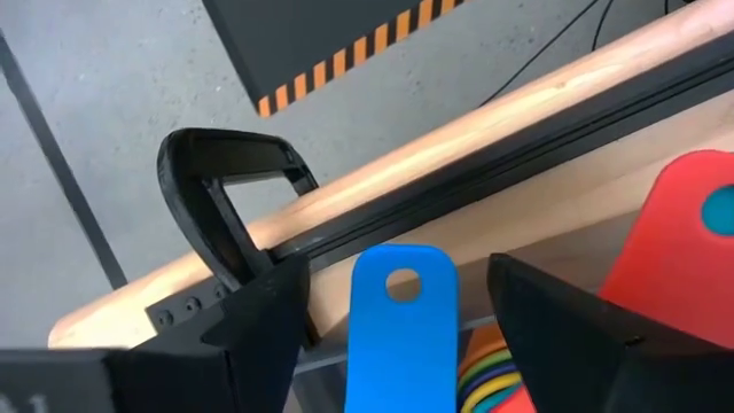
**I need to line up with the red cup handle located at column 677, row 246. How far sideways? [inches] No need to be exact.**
right: 2

